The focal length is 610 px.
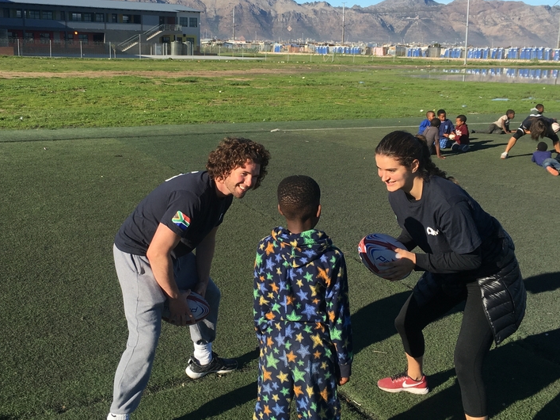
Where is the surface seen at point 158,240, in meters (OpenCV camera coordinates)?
(-0.61, 0.15, 3.06)

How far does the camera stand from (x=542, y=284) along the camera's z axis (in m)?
5.74

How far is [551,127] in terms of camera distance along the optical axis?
11609 mm

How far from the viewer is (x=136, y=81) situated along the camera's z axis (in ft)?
93.8

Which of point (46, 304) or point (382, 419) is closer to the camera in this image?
point (382, 419)

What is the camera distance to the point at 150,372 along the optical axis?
327 cm

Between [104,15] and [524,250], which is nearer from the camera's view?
[524,250]

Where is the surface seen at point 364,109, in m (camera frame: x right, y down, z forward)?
(2.79, -3.32, 20.07)

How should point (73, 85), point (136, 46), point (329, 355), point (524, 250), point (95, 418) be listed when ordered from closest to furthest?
point (329, 355) → point (95, 418) → point (524, 250) → point (73, 85) → point (136, 46)

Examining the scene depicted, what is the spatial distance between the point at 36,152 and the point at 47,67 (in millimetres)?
29393

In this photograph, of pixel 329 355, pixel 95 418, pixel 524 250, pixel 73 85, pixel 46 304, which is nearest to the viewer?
pixel 329 355

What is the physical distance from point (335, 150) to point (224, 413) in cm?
899

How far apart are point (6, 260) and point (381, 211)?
456 cm

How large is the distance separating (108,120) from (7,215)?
9.00 m

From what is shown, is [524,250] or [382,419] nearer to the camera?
[382,419]

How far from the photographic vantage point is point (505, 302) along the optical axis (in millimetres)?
3317

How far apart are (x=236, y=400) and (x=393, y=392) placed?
100 centimetres

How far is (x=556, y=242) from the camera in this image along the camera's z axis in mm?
6953

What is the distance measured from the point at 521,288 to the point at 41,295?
3.71 m

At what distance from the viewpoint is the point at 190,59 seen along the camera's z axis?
5708 cm

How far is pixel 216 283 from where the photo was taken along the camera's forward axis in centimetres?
549

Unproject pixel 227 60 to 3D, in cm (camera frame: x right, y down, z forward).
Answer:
(-514, -1469, 5884)

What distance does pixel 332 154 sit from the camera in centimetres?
1169
